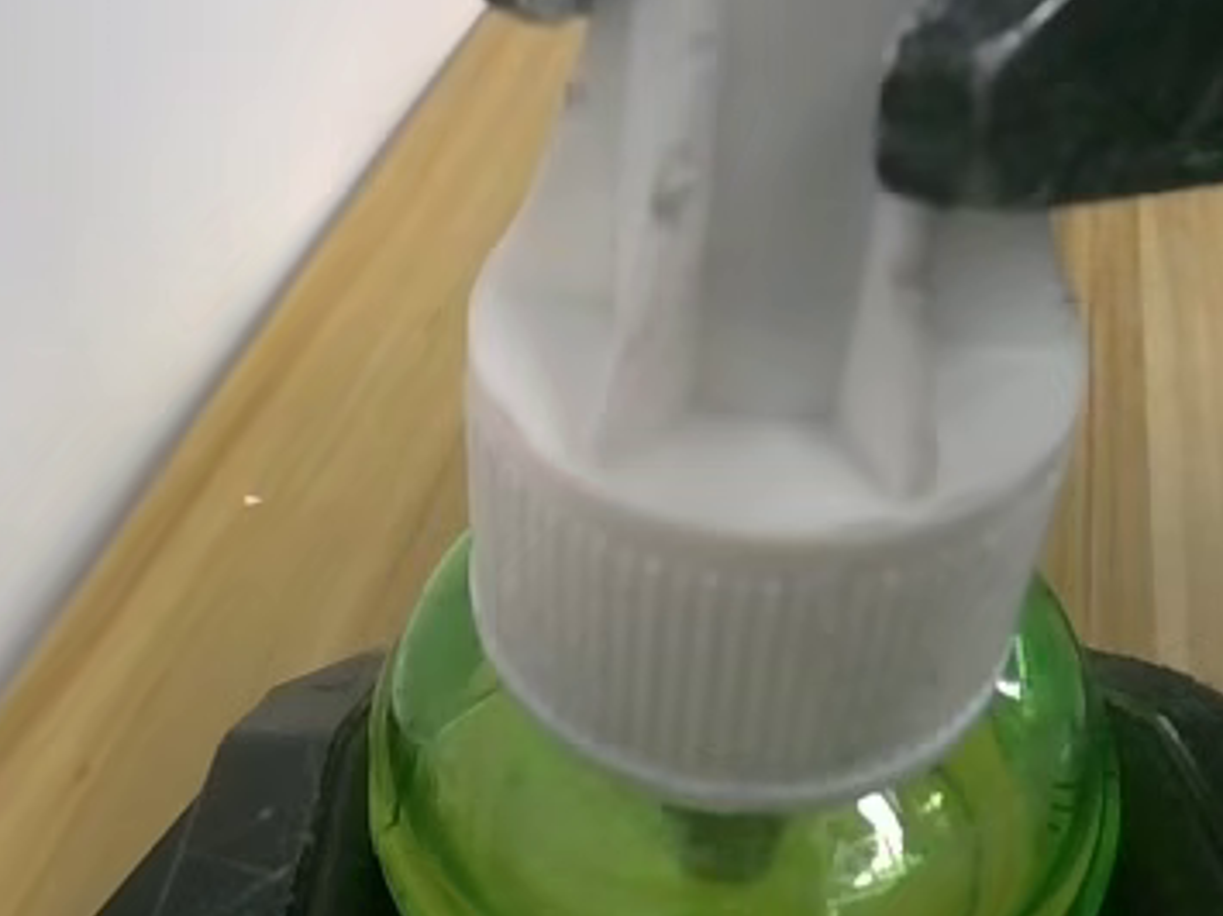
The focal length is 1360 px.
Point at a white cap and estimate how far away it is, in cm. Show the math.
Pixel: (780, 390)
Endpoints: (480, 280), (1059, 280)
Apparent size = 1059 - 480 = 579 px
Real size ≈ 2.4 cm
Distance = focal length × real size / apparent size = 1360 × 2.4 / 579 = 5.6 cm
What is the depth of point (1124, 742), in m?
0.07
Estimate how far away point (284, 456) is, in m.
0.35
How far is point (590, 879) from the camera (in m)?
0.07
